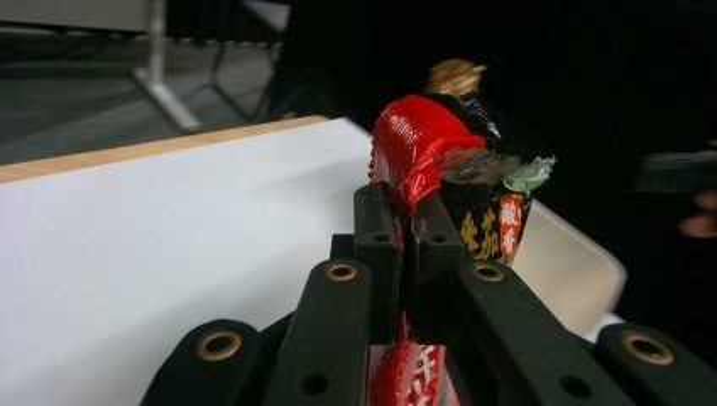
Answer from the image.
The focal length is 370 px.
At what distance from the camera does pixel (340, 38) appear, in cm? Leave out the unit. 119.2
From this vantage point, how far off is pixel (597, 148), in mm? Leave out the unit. 689
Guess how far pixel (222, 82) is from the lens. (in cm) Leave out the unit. 195.6
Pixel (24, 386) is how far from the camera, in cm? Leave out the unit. 20.2
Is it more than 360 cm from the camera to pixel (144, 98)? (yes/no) No
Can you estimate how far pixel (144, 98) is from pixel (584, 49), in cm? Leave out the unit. 163.0
